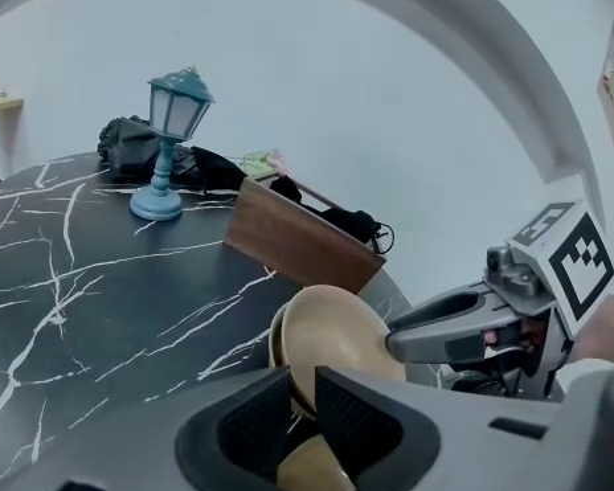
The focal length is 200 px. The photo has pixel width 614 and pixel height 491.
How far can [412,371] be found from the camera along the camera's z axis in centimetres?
23.8

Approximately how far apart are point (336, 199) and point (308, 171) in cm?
11.8

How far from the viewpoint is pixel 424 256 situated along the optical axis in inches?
26.04

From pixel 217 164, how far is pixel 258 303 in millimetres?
296

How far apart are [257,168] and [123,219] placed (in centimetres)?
28.1

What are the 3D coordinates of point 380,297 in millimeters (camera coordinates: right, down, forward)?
(144, 99, 368)

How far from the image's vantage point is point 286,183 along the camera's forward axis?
0.328 metres

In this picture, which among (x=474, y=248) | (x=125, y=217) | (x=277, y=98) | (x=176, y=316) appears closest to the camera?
(x=176, y=316)

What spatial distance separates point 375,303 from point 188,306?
295 millimetres

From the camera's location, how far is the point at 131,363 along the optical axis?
0.099 m

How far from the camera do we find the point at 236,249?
10.49 inches

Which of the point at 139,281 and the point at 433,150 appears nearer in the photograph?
the point at 139,281

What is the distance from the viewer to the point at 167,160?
0.217 metres

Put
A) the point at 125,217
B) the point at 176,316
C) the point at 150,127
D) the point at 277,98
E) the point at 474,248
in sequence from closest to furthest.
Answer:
the point at 176,316 → the point at 150,127 → the point at 125,217 → the point at 277,98 → the point at 474,248

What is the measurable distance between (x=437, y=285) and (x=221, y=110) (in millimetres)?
920

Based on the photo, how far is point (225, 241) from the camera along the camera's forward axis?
0.263m

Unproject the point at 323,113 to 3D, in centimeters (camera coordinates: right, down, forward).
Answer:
(4.6, -36.1, 49.9)

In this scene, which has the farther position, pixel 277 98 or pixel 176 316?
pixel 277 98

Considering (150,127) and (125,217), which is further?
(125,217)

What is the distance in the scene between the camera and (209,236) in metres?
0.261

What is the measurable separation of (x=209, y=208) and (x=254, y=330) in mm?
232

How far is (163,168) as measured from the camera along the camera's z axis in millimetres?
219

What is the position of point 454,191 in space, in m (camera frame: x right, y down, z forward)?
(0.483, -0.189, 0.573)
